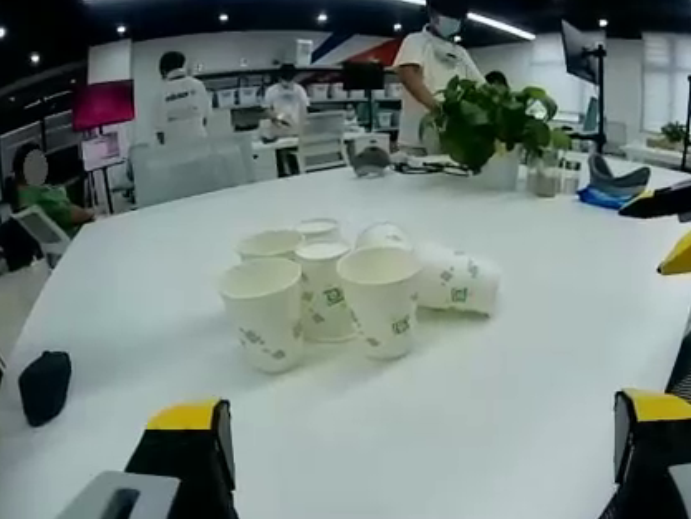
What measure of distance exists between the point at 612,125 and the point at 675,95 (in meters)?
1.61

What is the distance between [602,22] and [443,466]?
628.2cm

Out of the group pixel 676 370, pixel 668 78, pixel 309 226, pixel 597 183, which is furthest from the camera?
pixel 668 78

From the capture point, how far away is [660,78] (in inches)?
123.19

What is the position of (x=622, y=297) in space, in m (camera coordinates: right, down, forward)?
(0.324, 0.053, 0.321)

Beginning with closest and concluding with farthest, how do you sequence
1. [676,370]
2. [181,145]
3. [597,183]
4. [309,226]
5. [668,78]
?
[676,370] → [309,226] → [597,183] → [181,145] → [668,78]

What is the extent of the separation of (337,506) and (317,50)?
637.1 cm

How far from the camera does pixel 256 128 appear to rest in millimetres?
4934

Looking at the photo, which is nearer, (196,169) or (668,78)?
(196,169)

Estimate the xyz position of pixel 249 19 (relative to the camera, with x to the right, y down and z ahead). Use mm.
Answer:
(-1666, -3517, 4271)

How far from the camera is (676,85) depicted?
2.92 m

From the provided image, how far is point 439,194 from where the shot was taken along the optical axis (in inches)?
32.92

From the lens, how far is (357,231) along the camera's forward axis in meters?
0.63

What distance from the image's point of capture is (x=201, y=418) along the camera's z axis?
8.7 cm

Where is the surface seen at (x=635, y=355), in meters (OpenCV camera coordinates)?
(0.260, 0.097, 0.233)

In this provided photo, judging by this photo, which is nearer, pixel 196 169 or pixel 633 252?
pixel 633 252

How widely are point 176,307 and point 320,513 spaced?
329mm

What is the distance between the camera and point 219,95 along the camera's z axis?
4405 millimetres

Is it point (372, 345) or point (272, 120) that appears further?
point (272, 120)

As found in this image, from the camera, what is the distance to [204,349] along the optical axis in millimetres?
338

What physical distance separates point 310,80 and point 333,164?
2876 millimetres

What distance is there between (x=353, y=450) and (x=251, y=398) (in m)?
0.10

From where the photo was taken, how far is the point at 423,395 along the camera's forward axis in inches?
10.13
